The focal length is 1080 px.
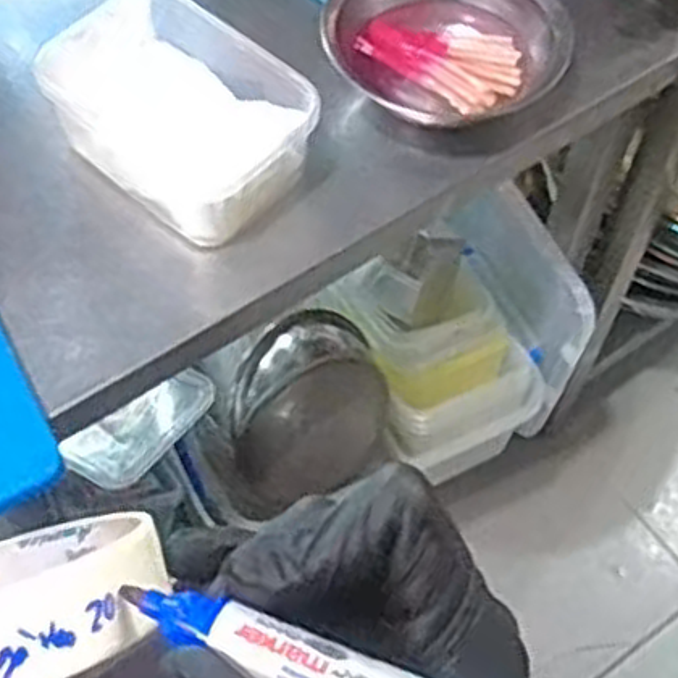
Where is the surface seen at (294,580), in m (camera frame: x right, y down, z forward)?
(-0.010, 0.054, 0.250)

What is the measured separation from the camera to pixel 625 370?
171.2 cm

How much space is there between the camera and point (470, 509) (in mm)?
1573

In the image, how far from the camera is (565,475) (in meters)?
1.627

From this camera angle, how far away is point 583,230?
3.814ft

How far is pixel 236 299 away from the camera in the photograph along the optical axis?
813 millimetres

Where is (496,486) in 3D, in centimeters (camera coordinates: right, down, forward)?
(22.9, 21.4, 160.9)

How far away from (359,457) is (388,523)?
92.6 cm

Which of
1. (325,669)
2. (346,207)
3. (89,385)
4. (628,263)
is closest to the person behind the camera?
(325,669)

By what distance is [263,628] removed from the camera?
0.247 meters

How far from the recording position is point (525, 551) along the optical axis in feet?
5.054

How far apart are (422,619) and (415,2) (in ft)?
2.437

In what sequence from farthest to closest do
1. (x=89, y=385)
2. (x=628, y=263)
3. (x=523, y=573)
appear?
(x=523, y=573)
(x=628, y=263)
(x=89, y=385)

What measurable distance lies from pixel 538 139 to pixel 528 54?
0.250 feet

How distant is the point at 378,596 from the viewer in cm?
24.8

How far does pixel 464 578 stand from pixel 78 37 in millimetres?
689

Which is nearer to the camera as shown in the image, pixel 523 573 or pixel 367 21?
pixel 367 21

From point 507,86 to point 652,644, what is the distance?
36.12 inches

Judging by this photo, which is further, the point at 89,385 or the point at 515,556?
the point at 515,556

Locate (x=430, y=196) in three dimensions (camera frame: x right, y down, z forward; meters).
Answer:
(0.073, -0.115, 0.868)

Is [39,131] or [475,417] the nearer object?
[39,131]

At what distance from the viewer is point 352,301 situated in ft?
4.083

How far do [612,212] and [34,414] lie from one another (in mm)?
697
